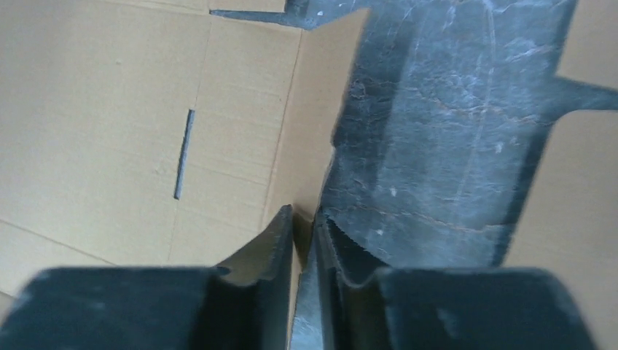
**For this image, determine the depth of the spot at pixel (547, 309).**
Around 3 centimeters.

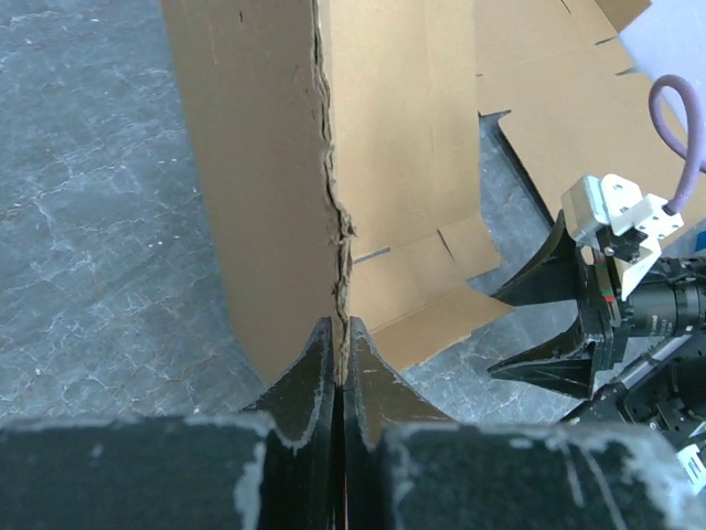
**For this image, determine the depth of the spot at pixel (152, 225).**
Around 38 centimeters.

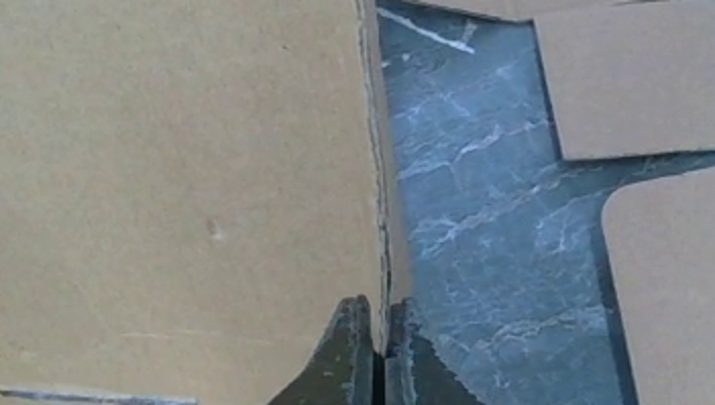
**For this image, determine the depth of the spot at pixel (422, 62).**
Around 27 centimeters.

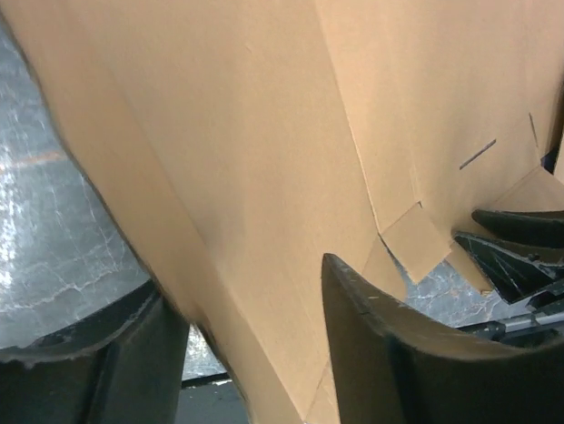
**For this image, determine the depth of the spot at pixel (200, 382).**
Around 30 centimeters.

